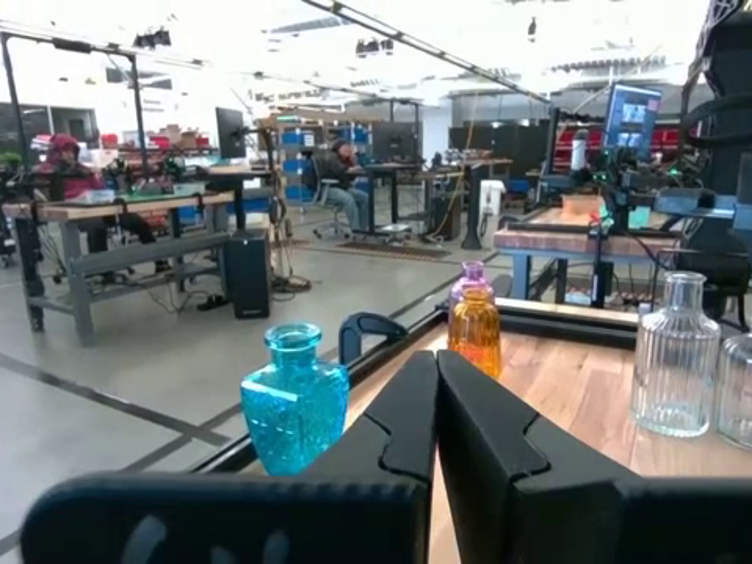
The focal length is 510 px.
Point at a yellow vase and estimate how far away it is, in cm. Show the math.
Pixel: (475, 326)
Opposite edges: (448, 333), (500, 333)
Size in pixels = 500 - 448 = 52 px
Actual size ≈ 6.1 cm
Distance = focal length × actual size / size in pixels = 510 × 6.1 / 52 = 59.8 cm
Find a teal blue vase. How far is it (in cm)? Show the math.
Pixel: (293, 394)
Opposite edges: (242, 399), (347, 399)
Size in pixels = 347 - 242 = 105 px
Actual size ≈ 8.5 cm
Distance = focal length × actual size / size in pixels = 510 × 8.5 / 105 = 41.3 cm
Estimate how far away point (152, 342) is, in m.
3.448
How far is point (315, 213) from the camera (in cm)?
696.9
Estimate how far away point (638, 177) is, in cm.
173.4
